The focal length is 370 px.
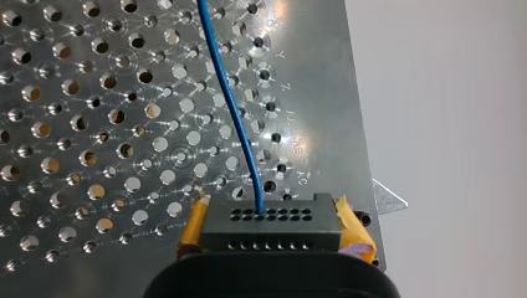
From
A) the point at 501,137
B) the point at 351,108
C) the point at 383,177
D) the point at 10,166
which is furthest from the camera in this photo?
the point at 501,137

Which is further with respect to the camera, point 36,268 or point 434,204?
point 434,204

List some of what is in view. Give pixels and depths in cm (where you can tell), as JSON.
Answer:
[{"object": "blue cable", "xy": [233, 106]}, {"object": "black connector", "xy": [271, 227], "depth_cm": 11.1}]

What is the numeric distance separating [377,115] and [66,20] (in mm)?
213

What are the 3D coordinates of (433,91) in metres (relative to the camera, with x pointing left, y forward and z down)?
(-0.131, 0.294, -0.053)

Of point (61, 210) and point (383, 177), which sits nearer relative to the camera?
point (61, 210)

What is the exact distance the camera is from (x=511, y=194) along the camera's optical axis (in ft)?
1.063

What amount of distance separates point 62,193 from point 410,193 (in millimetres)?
243

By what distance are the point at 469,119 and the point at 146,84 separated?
25.1 centimetres

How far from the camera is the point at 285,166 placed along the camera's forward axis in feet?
0.794

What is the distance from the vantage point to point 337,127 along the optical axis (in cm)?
24.8

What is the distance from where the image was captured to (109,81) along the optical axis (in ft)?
0.701

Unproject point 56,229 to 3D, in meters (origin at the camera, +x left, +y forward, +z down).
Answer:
(0.117, 0.212, 0.039)

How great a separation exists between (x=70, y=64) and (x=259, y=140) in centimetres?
11.5

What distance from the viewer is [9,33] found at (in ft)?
0.656

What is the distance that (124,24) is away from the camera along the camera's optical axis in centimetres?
21.3

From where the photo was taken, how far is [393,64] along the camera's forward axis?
28.3cm

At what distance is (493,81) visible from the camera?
1.010ft
